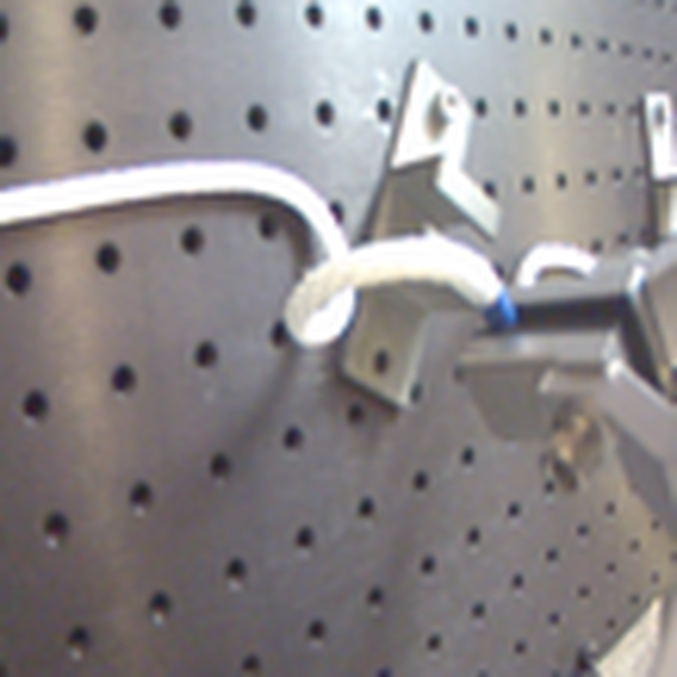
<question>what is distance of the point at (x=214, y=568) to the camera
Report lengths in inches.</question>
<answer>approx. 7.1 inches</answer>
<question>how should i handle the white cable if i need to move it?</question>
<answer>hold it gently and avoid tugging or kinking it, especially near the end.</answer>
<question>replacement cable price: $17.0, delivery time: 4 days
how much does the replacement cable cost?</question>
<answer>the replacement cable costs $17.0.</answer>
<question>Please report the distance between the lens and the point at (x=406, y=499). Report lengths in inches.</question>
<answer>approx. 8.8 inches</answer>
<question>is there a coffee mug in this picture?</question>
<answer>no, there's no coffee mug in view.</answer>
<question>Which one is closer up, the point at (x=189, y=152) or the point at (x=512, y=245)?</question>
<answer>the point at (x=189, y=152)</answer>
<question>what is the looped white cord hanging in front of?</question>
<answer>it's in front of a metal panel full of holes.</answer>
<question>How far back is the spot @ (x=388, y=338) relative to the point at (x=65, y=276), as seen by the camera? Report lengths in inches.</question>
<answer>approx. 2.2 inches</answer>
